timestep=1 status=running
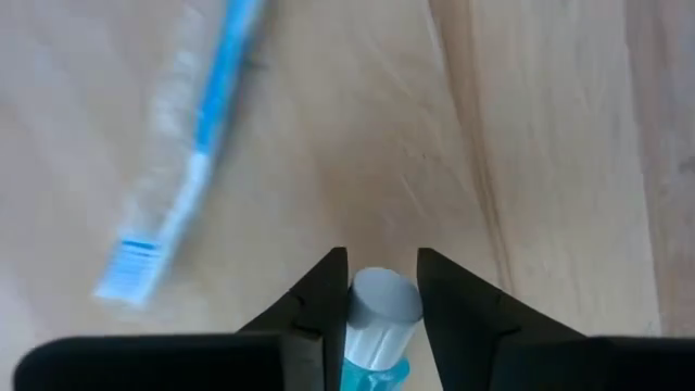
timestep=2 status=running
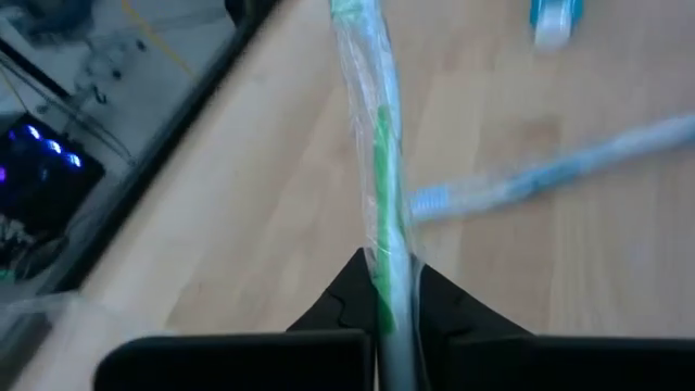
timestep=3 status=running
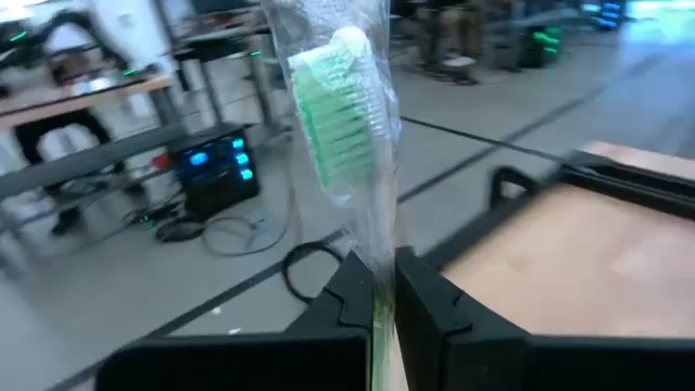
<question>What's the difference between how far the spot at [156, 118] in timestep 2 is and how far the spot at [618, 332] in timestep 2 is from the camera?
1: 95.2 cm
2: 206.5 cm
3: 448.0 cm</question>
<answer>2</answer>
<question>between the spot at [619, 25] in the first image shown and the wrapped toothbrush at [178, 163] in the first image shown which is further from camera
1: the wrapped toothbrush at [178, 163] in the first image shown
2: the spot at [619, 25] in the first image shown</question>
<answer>1</answer>
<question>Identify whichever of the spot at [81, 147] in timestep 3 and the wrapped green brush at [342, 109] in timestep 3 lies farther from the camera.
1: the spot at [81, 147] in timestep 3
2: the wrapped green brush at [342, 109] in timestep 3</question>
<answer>1</answer>
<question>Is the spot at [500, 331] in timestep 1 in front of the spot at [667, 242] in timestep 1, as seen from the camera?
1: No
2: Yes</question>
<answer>2</answer>
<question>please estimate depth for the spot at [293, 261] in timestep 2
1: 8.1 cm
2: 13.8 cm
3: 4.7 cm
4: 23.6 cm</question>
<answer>4</answer>
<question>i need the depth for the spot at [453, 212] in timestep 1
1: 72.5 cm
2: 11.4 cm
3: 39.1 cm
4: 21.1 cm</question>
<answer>2</answer>
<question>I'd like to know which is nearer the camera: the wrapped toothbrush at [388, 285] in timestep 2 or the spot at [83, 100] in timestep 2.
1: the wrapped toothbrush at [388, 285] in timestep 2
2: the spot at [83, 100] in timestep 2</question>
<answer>1</answer>
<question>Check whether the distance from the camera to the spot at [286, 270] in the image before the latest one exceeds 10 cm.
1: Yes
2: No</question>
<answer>1</answer>
